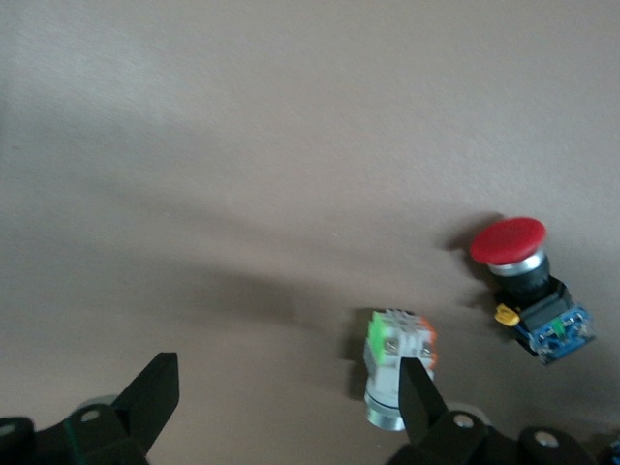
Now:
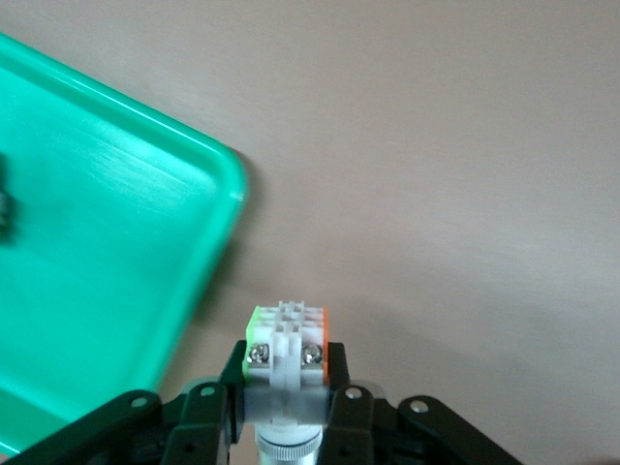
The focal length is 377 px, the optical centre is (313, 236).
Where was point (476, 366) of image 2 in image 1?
[292, 118]
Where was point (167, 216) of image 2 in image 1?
out of view
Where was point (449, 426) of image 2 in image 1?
on the gripper
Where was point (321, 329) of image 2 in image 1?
moved
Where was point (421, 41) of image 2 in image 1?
out of view
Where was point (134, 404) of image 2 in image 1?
on the gripper
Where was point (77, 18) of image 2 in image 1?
out of view
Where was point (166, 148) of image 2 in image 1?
out of view
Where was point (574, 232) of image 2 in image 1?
out of view
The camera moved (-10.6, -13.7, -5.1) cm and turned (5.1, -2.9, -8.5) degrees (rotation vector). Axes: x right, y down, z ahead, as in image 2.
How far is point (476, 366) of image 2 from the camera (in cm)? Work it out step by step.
In image 1: (292, 118)
Lens distortion: small
With the camera's turn undone = (292, 118) rotated by (-5.1, 2.9, 8.5) degrees = (326, 154)
Parallax in y = 154 - 366 = -212 px
Pixels from centre = 154 - 236 = -82 px
Depth = (focal length * move down - pixels from centre * move ahead) / parallax = (377 * (-13.7) - (-82) * (-5.1)) / (-212) = (-5164.9 - 418.2) / (-212) = -5583.1 / (-212) = 26.3 cm
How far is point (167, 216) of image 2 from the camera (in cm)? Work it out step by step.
In image 1: out of view, so can't triangulate
Depth: about 25.5 cm
